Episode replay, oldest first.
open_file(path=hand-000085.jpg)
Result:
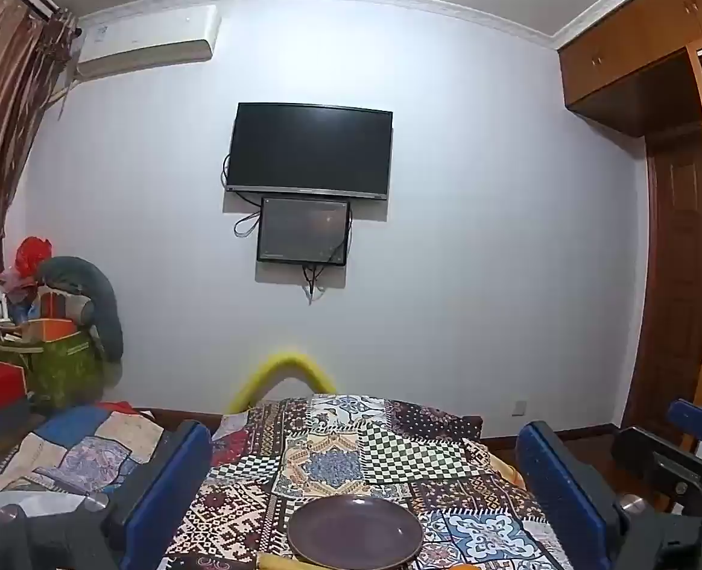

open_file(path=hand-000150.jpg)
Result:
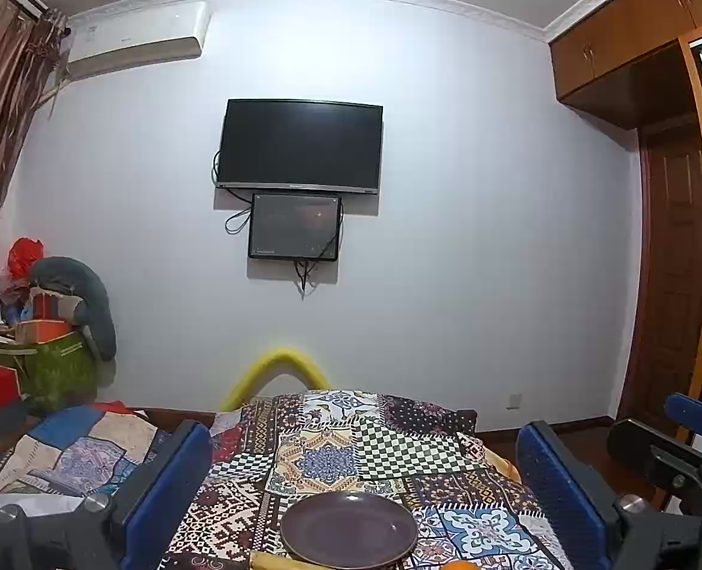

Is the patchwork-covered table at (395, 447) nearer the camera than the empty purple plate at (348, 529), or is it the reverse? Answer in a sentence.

The patchwork-covered table at (395, 447) and the empty purple plate at (348, 529) differ in depth, and the closer of them is the empty purple plate.

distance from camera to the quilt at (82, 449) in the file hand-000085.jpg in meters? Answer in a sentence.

The distance from the camera to the quilt at (82, 449) in the file hand-000085.jpg is 0.76 m.

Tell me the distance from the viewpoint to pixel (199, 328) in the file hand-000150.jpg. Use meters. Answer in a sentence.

By my estimate, pixel (199, 328) in the file hand-000150.jpg is 1.63 m from the camera.

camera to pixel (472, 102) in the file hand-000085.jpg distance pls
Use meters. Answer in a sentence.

From the lens, pixel (472, 102) in the file hand-000085.jpg is about 1.71 m away.

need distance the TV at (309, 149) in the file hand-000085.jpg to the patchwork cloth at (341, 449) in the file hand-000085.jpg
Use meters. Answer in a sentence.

Between the TV at (309, 149) in the file hand-000085.jpg and the patchwork cloth at (341, 449) in the file hand-000085.jpg, the distance is 1.29 m.

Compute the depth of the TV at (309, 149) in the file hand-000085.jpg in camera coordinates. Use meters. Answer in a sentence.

The TV at (309, 149) in the file hand-000085.jpg lies at roughly 1.58 m from the camera.

